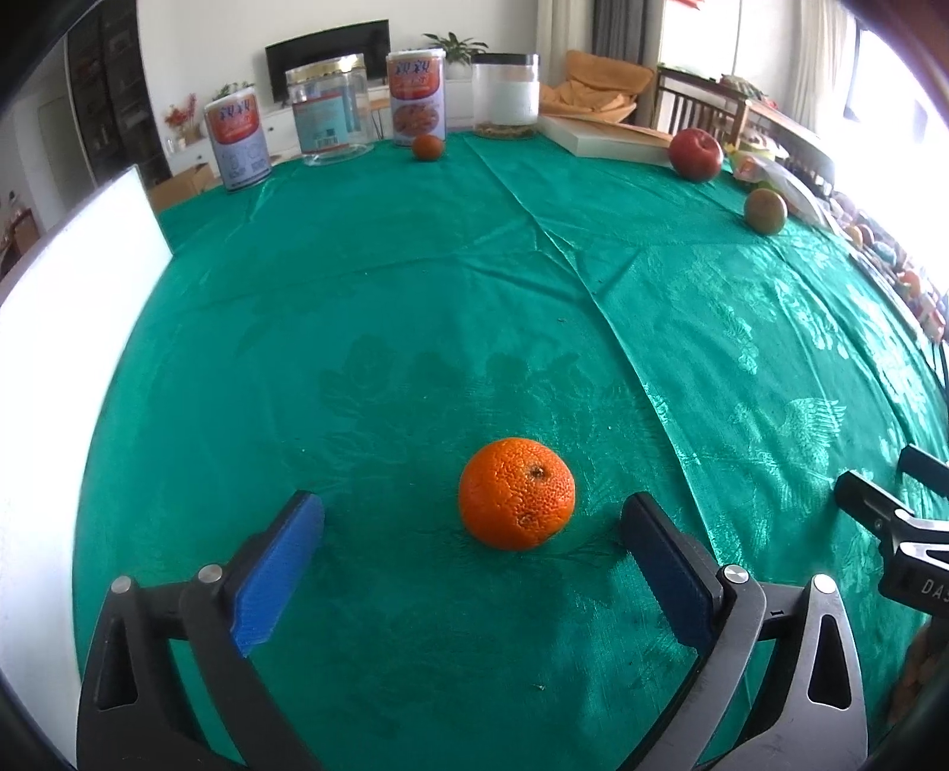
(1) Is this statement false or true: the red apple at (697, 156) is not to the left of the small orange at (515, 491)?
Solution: true
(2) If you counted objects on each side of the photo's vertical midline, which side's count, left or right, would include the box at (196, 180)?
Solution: left
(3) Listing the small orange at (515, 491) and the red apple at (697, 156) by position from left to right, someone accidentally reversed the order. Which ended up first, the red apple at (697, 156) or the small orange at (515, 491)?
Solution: the red apple
